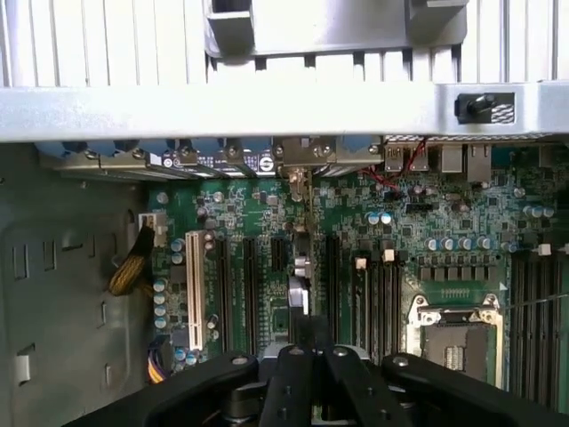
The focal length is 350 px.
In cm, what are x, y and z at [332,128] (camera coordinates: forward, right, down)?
(11.0, 1.5, -2.8)

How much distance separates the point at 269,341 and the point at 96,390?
11.9 centimetres

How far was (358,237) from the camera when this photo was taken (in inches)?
10.38

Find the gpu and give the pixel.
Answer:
[300,283]

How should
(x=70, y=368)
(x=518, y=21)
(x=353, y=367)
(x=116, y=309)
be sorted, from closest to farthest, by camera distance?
1. (x=353, y=367)
2. (x=70, y=368)
3. (x=116, y=309)
4. (x=518, y=21)

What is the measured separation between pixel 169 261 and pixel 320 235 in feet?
0.376

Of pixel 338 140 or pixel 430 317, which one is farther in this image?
pixel 430 317

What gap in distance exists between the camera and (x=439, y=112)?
11.1 cm

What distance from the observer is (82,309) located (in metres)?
0.185

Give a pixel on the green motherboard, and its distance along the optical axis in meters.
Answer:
[231,213], 0.261 meters

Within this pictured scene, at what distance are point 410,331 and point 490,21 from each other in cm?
25.5

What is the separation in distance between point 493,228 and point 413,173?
0.076m

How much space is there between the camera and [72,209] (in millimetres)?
176

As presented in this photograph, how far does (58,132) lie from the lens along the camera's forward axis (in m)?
0.107

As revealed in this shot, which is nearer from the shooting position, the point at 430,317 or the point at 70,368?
the point at 70,368

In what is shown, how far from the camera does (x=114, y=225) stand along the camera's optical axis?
222 mm

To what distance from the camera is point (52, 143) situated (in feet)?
0.441

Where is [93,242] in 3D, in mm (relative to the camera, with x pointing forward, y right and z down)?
(198, -108, 14)

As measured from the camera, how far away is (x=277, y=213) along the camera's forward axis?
0.860ft
